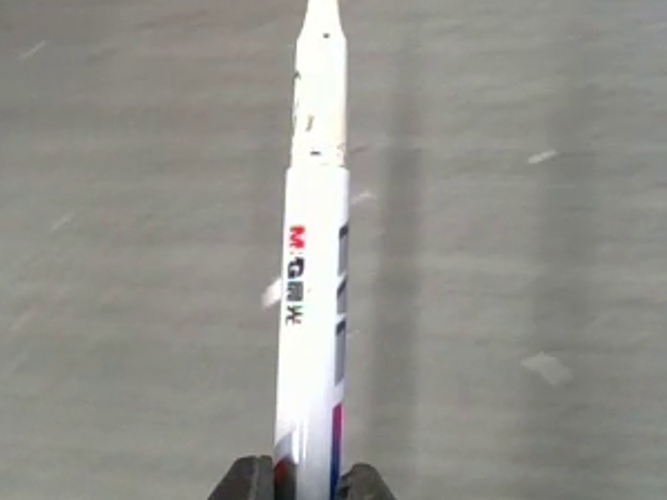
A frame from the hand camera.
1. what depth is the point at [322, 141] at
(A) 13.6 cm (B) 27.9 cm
A
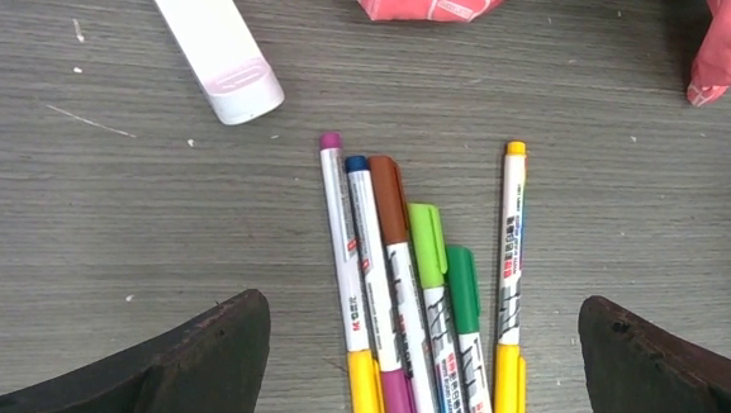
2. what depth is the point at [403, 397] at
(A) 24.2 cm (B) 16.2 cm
A
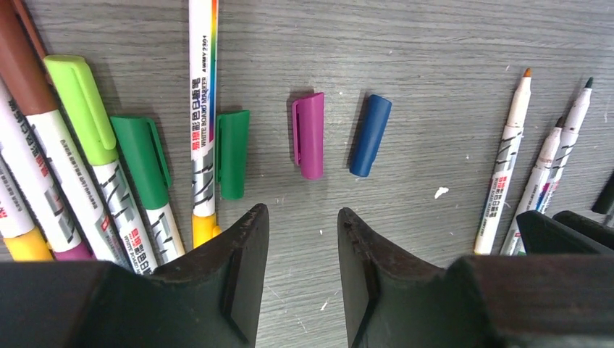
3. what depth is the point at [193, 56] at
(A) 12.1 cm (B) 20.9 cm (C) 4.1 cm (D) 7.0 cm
A
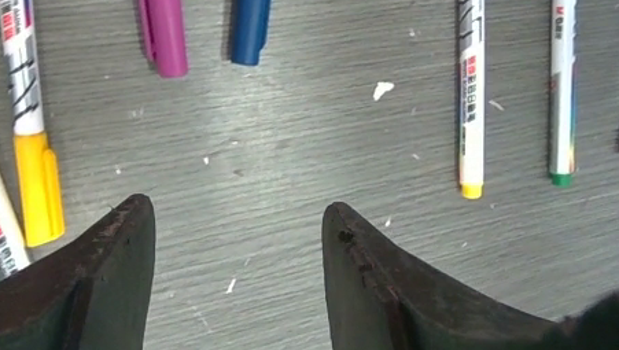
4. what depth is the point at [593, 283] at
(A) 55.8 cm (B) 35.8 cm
B
